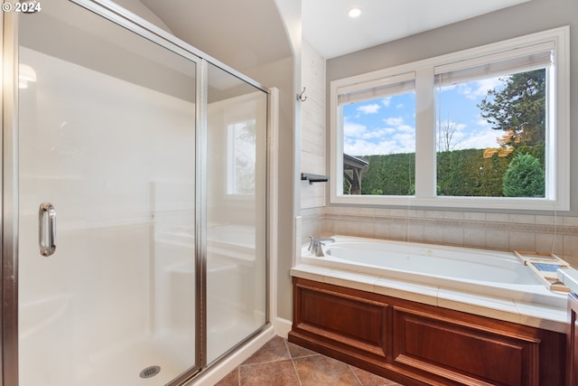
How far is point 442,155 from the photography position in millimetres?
2678

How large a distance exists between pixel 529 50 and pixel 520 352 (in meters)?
2.39

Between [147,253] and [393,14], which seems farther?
[393,14]

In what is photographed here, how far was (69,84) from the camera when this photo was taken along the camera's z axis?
157cm

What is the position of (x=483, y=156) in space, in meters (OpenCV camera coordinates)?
(1.84, -0.34, 2.52)

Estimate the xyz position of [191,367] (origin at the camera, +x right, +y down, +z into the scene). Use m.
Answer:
(-0.59, 1.05, 1.61)

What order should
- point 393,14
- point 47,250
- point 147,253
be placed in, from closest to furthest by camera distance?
point 47,250, point 147,253, point 393,14

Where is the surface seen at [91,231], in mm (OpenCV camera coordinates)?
(-1234, 243, 1669)

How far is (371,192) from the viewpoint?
10.1ft

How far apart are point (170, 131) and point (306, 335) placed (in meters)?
1.84

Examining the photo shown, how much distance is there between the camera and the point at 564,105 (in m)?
2.13

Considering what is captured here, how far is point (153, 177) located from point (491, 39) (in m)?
3.13

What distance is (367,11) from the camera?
242 centimetres

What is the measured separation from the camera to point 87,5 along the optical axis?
1.18 m

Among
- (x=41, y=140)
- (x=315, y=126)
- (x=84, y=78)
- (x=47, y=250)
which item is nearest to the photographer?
(x=47, y=250)

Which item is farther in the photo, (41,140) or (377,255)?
(377,255)

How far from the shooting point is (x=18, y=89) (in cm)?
101

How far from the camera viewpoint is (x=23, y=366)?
1.31m

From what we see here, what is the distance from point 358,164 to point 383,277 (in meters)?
1.63

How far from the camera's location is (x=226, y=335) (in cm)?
186

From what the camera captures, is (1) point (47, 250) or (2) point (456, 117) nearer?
(1) point (47, 250)

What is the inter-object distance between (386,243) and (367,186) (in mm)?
698

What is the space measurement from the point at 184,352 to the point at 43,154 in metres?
1.38
